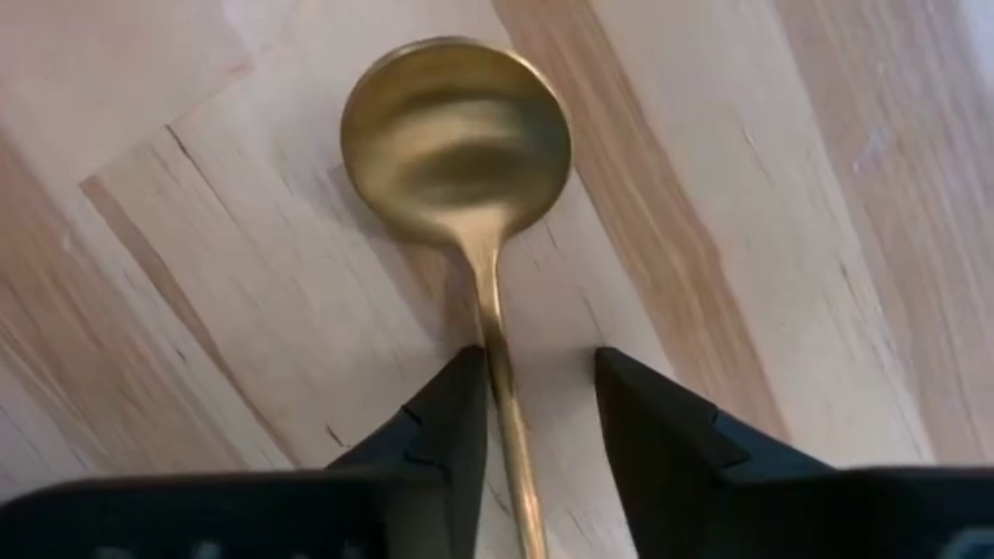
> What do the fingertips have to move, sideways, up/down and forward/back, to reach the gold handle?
Shift 14 mm left, 28 mm up and 12 mm back.
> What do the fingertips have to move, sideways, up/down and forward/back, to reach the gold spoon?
Shift 18 mm left, 47 mm up and 13 mm back.
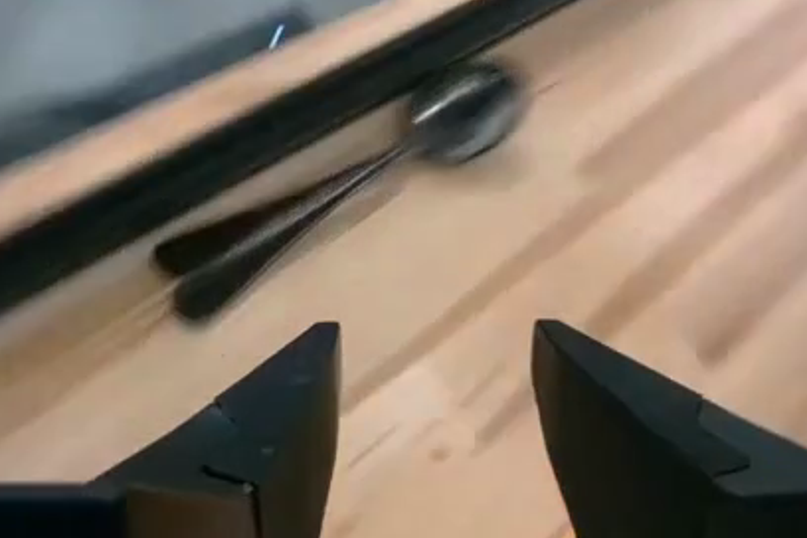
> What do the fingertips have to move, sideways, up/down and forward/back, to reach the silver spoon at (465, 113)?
Shift 24 mm right, 12 mm up and 181 mm forward.
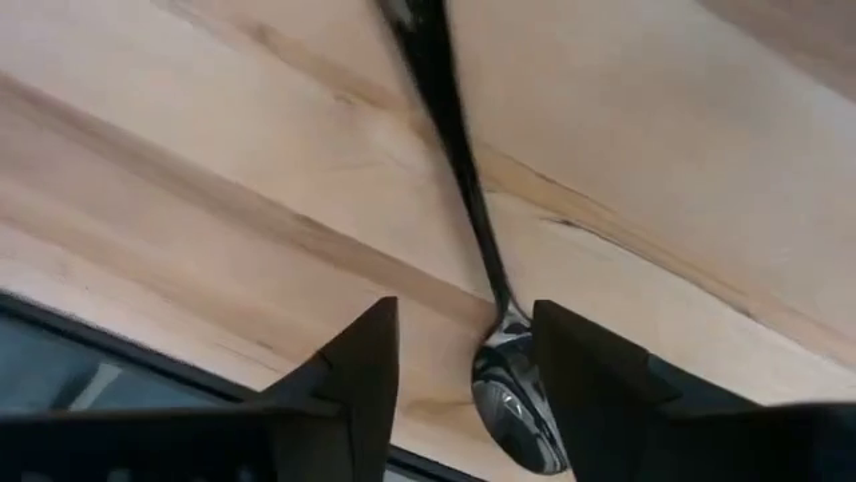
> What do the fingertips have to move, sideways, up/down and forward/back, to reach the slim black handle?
Shift 14 mm left, 67 mm up and 6 mm forward.
